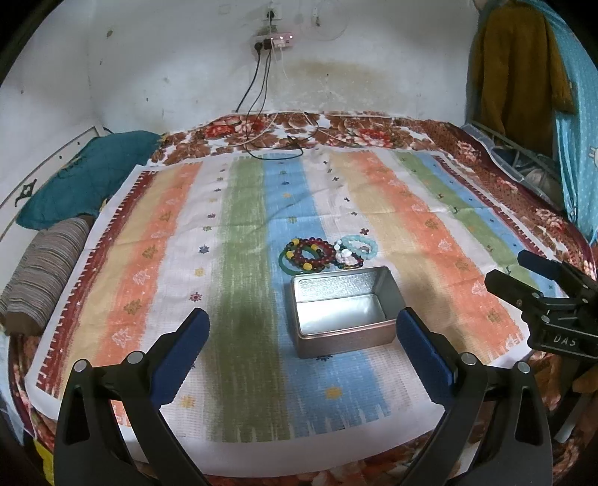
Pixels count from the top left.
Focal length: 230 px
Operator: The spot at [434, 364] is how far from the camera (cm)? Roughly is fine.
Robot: About 7cm from the camera.
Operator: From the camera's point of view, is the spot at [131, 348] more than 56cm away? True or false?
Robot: False.
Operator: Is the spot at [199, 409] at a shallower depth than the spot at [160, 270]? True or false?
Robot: True.
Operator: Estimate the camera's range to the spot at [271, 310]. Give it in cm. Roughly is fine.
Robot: 34cm, roughly.
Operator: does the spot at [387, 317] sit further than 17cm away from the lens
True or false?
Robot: True.
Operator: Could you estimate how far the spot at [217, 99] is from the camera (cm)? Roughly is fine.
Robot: Around 85cm.
